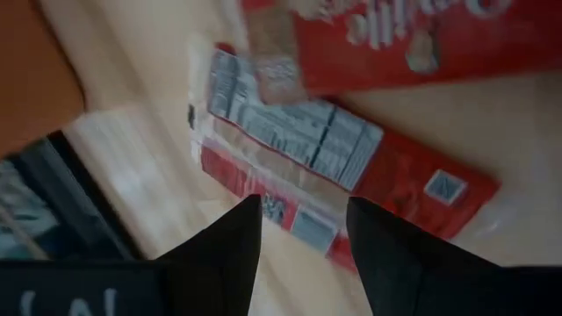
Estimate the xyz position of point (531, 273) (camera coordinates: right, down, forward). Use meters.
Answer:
(0.033, 0.015, 0.037)

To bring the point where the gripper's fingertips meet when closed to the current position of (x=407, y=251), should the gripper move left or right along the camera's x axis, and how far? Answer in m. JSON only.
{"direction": "right", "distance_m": 0.019}

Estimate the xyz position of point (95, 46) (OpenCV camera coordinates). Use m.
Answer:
(-0.158, -0.097, 0.236)

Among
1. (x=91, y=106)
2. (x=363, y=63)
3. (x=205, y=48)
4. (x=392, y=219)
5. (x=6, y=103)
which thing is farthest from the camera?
(x=91, y=106)

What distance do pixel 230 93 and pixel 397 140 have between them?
9.8cm

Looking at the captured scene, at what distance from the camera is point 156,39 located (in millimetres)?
189

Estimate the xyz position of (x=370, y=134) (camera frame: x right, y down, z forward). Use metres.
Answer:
(0.040, -0.012, 0.132)

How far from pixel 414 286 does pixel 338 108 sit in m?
0.089

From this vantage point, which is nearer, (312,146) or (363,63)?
(363,63)

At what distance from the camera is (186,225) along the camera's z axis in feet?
0.989

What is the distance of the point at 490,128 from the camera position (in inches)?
4.26

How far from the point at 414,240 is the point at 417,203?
71mm

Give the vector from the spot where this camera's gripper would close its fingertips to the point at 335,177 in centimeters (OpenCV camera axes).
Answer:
(1.8, -1.0, 4.3)

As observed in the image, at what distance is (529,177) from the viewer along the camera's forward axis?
10.9 cm

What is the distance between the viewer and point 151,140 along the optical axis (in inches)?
10.10

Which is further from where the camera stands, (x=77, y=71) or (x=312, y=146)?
(x=77, y=71)

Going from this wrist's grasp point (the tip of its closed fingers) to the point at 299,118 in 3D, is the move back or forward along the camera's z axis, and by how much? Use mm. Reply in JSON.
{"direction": "forward", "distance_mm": 37}

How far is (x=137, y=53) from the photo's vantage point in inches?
8.21

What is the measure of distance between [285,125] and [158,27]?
110 millimetres

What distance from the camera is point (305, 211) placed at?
0.178 meters

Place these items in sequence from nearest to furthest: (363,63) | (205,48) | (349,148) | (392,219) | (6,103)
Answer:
(392,219)
(363,63)
(349,148)
(205,48)
(6,103)

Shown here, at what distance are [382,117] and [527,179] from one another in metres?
0.060

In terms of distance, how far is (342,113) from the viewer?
0.439 feet

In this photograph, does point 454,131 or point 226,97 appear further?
point 226,97

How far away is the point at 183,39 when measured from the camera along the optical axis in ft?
0.573

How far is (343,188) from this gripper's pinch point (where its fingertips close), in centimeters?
4.9
